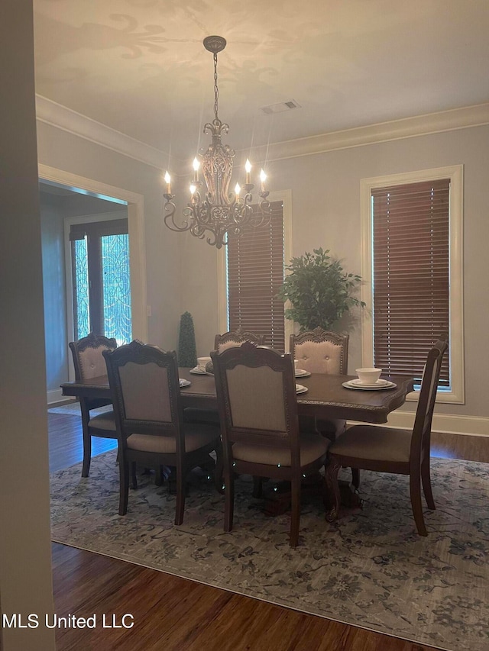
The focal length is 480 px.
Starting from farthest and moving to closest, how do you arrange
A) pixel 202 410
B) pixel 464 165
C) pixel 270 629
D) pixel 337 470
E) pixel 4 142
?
pixel 464 165
pixel 202 410
pixel 337 470
pixel 270 629
pixel 4 142

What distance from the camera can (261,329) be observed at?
224 inches

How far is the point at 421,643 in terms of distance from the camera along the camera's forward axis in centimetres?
181

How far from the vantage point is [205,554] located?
2.50m

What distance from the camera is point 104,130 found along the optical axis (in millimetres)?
4754

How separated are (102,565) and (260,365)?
129 centimetres

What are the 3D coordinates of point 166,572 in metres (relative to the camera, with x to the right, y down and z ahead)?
(-0.38, 1.20, 2.34)

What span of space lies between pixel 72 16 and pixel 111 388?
229 centimetres

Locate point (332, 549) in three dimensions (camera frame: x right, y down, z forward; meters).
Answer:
(0.46, 1.17, 2.50)

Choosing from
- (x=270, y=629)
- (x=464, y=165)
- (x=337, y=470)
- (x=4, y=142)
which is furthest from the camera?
(x=464, y=165)

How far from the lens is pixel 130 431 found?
299cm

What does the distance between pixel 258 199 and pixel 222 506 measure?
3.60m

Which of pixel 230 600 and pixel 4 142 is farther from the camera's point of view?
pixel 230 600

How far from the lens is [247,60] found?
3.51 metres

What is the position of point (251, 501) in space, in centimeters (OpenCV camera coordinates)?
(5, 116, 316)

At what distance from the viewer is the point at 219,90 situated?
3.99m

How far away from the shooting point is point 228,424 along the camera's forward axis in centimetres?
273

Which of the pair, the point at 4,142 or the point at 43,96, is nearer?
the point at 4,142

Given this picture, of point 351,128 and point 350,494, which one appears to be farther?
point 351,128

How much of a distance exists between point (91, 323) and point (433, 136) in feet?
17.1

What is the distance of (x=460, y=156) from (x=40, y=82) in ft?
12.5

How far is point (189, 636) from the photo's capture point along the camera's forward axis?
73.9 inches

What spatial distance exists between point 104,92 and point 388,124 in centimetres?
277
